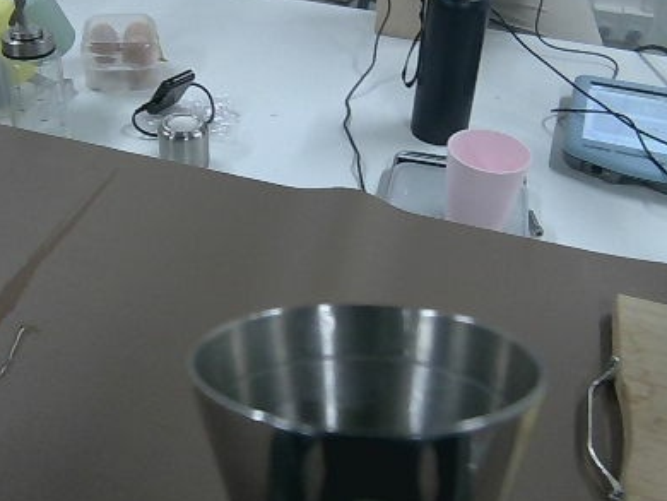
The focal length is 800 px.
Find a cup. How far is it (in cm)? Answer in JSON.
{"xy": [486, 161], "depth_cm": 72.0}
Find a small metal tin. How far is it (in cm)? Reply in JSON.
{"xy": [183, 134], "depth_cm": 87.0}
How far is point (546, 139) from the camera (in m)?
0.991
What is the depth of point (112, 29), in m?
1.076
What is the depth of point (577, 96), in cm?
102.9
